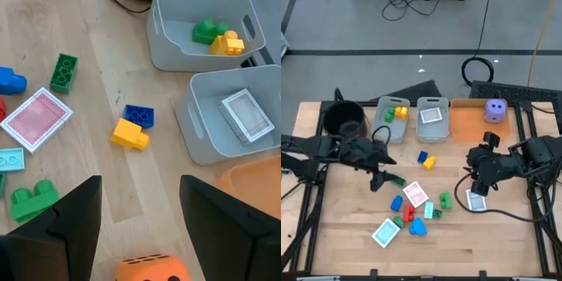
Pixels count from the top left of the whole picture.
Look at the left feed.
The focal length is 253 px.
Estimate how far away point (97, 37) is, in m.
0.479
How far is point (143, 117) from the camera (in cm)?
42.3
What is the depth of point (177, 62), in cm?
45.3
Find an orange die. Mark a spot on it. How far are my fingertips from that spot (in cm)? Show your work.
Where the fingertips would meet: at (140, 184), depth ≈ 10.9 cm
Orange die: at (150, 268), depth ≈ 28.4 cm
Forward = object depth - fingertip depth = 28.4 - 10.9 = 17.5 cm
Right of the fingertips ≈ 2.8 cm
Down from the fingertips ≈ 12.4 cm
Distance = sqrt(forward^2 + right^2 + down^2) = sqrt(17.5^2 + 2.8^2 + 12.4^2) = 21.6 cm
